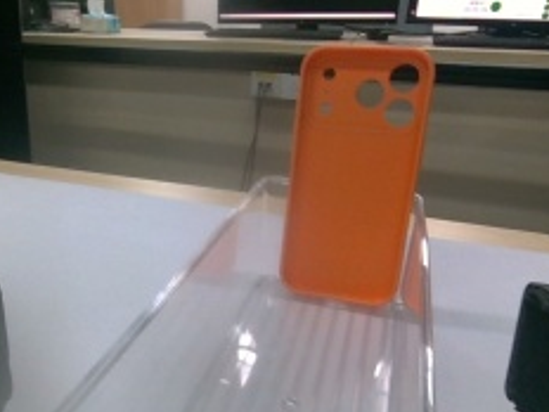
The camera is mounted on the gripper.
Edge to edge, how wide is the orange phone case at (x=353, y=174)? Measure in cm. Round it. 7 cm
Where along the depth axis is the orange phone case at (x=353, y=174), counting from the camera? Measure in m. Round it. 0.31 m
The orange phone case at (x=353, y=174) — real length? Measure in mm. 154 mm
